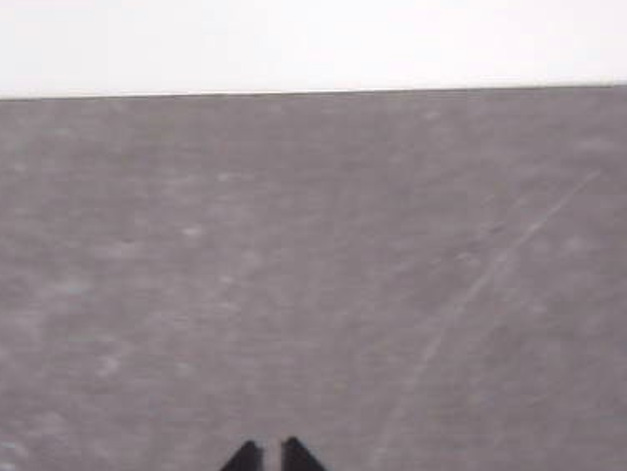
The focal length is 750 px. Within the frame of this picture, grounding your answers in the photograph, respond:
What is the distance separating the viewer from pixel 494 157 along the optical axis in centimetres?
56.4

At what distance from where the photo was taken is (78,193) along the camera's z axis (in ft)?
1.663

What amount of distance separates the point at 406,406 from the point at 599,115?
40.9cm

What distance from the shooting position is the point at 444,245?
0.446 m

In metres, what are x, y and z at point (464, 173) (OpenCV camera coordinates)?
(0.105, -0.043, 0.536)

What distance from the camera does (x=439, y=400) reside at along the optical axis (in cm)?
32.4

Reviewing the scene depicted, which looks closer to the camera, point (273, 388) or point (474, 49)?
point (273, 388)

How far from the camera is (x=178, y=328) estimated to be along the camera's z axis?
14.49 inches

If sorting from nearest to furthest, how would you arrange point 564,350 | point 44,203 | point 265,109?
point 564,350 → point 44,203 → point 265,109

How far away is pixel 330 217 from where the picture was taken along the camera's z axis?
47.9 cm

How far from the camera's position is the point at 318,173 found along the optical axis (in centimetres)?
53.8

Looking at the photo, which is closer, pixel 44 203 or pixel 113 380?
pixel 113 380

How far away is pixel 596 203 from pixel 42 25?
483 mm

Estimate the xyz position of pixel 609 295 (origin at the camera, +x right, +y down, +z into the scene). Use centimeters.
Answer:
(15.3, 3.2, 40.0)

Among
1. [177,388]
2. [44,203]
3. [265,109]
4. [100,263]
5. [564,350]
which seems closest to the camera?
[177,388]

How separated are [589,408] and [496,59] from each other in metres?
0.440

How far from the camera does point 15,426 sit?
30.5 cm

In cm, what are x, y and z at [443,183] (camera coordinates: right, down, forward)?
(8.8, -3.5, 52.2)

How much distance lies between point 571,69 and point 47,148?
0.459 metres

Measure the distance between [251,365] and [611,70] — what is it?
50.5cm

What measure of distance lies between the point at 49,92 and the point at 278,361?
458 mm

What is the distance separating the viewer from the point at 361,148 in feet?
1.901

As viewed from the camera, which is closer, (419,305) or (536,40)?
(419,305)
